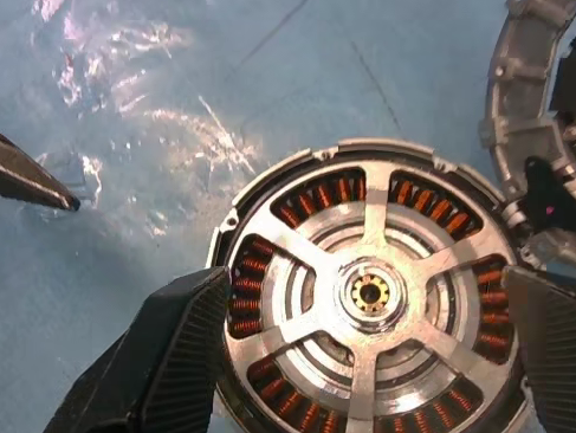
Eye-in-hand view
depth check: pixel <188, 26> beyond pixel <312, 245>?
Yes.
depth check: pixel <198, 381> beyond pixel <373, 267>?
No.
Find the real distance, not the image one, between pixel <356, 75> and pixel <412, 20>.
3.9 centimeters.
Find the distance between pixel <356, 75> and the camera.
20.9 centimeters.
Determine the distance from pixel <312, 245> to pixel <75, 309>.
10.9 centimeters.
